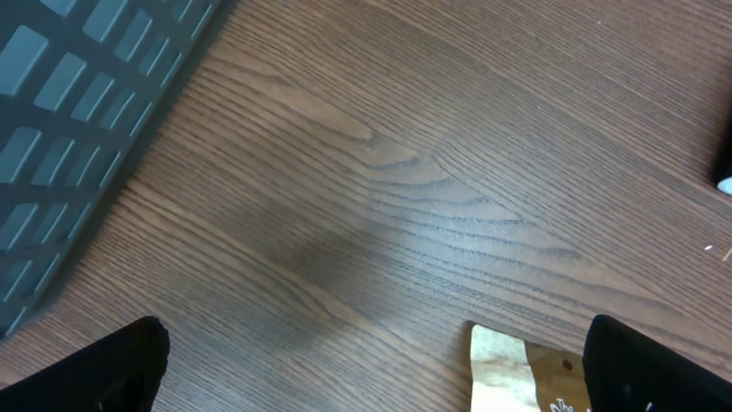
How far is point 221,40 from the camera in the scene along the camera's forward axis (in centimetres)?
28.5

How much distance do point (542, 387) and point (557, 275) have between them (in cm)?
8.4

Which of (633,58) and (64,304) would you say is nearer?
(64,304)

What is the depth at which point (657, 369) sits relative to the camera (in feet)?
0.226

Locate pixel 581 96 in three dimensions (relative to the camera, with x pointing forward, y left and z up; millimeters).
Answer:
(297, -172, 89)

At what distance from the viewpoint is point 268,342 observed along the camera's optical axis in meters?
0.276

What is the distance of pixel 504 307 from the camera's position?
0.938 ft

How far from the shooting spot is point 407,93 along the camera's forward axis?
0.290 metres

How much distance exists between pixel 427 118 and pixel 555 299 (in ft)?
0.567

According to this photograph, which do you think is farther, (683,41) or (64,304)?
(683,41)

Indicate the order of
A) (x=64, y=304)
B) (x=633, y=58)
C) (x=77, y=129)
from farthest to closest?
(x=633, y=58)
(x=64, y=304)
(x=77, y=129)

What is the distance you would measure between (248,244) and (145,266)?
78mm

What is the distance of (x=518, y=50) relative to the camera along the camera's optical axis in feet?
0.972

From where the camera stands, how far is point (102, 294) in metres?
0.273

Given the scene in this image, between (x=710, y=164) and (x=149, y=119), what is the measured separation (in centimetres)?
43.3

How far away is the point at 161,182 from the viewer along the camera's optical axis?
0.278 meters

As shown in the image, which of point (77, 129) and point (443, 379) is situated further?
point (443, 379)

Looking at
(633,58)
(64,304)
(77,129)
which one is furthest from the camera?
(633,58)

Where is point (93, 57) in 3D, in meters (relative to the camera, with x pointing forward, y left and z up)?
(0.174, 0.130, 0.071)

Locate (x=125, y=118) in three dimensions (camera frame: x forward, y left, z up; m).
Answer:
(0.225, 0.148, 0.054)

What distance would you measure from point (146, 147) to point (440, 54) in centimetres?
23.5

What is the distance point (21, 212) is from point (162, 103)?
0.114 m

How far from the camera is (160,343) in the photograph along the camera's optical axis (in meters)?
0.088
